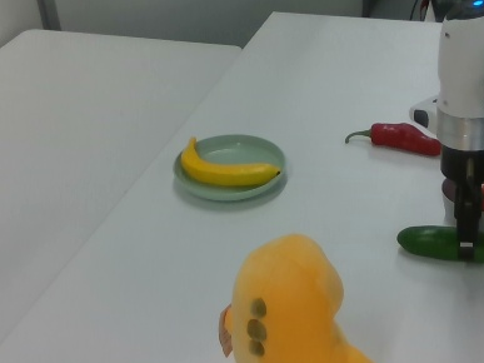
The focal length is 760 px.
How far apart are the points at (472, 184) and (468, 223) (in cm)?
5.1
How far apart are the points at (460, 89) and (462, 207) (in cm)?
15.8
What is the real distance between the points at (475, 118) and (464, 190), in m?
0.111
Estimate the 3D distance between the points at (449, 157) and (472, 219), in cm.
8.7
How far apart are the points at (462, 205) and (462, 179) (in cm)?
3.6
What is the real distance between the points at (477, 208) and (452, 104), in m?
0.141
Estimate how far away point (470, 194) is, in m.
1.009
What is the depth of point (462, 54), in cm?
89.7
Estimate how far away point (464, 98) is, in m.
0.929
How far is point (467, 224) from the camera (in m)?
0.998
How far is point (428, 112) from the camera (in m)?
1.003
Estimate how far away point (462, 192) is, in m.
1.011
